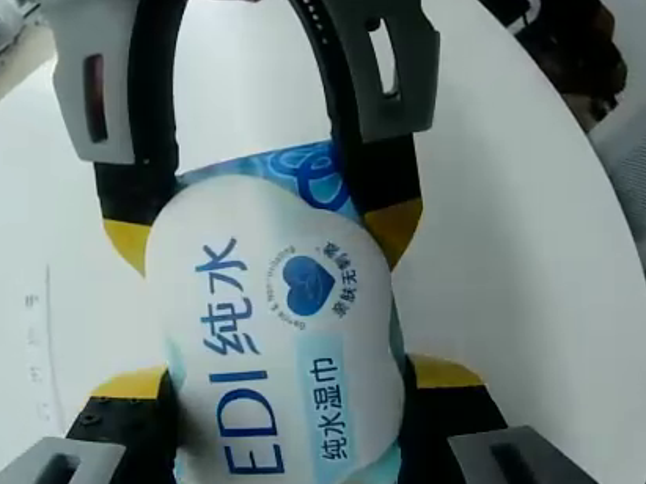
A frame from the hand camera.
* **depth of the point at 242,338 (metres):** 0.09
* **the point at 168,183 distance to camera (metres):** 0.09
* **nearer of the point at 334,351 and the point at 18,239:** point at 334,351
